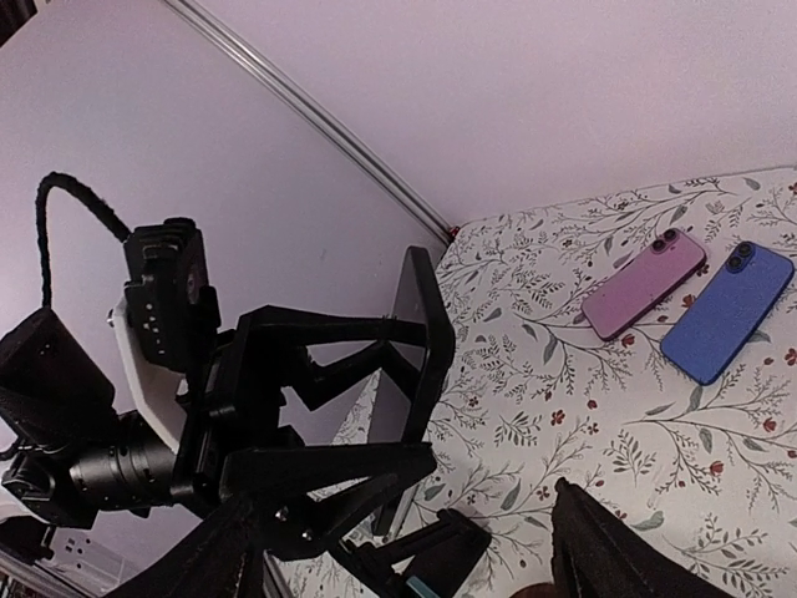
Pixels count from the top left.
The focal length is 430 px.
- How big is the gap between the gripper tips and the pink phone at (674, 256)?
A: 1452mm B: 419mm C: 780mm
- B: 419mm
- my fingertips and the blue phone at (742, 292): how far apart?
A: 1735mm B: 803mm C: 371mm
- C: 371mm
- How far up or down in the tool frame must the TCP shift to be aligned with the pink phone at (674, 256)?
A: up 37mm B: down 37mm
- B: down 37mm
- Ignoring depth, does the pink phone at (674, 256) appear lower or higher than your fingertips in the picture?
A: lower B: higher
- B: higher
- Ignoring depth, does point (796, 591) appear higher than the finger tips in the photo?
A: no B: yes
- A: no
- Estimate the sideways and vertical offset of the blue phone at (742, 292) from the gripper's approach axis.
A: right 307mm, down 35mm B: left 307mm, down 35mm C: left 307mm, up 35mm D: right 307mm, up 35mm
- A: right 307mm, down 35mm
